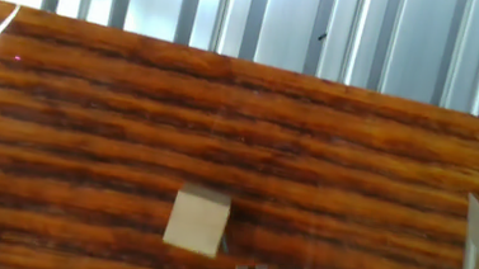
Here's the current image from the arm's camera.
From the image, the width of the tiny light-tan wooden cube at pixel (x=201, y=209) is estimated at 0.03 m.
